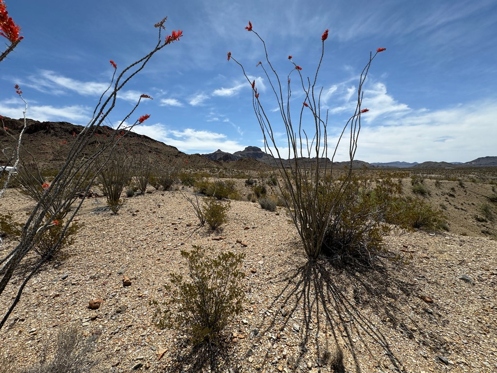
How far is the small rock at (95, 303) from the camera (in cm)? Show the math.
Edges: (88, 302), (102, 302)
True size: about 17.3 cm
Size in pixels = 102 - 88 = 14 px
Focal length: about 220 px
Distance = focal length * true size / size in pixels = 220 * 17.3 / 14 = 271.9 cm
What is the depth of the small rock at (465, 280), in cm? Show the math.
Edges: (458, 276), (474, 284)
True size: about 25.7 cm
Size in pixels = sqrt((474 - 458)^2 + (284 - 276)^2) = 18 px
Distance = focal length * true size / size in pixels = 220 * 25.7 / 18 = 314.1 cm
